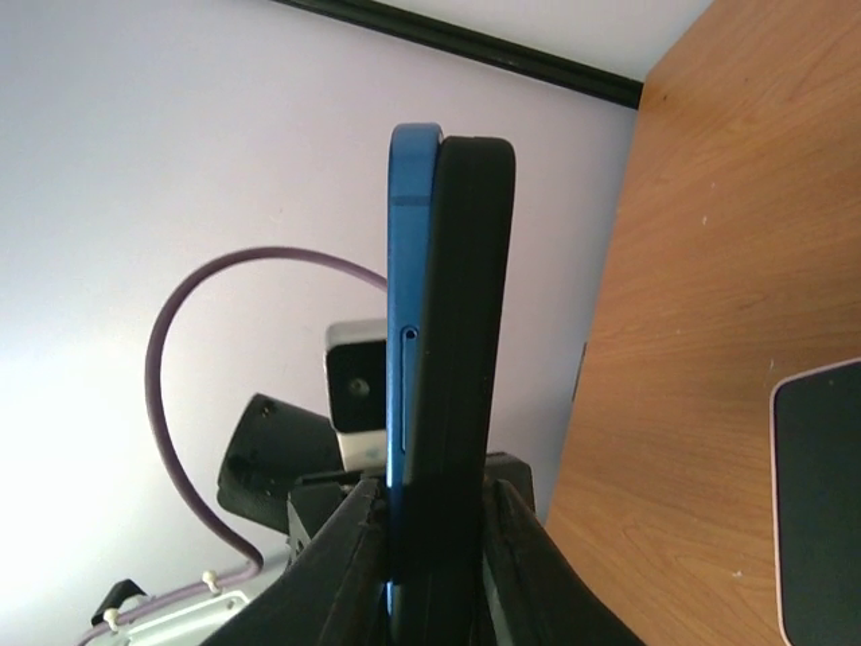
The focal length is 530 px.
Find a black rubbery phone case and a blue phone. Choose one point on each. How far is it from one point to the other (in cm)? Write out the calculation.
Black rubbery phone case: at (435, 555), depth ≈ 7.2 cm
Blue phone: at (417, 141), depth ≈ 7.0 cm
Gap in the image plane ≈ 5.6 cm
Depth gap = 7.2 − 7.0 = 0.2 cm
Total distance = √(gap in the image plane² + depth gap²) = √(5.6² + 0.2²) = 5.6 cm
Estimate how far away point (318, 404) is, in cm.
72.9
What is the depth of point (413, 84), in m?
0.78
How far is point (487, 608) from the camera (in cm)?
7.5
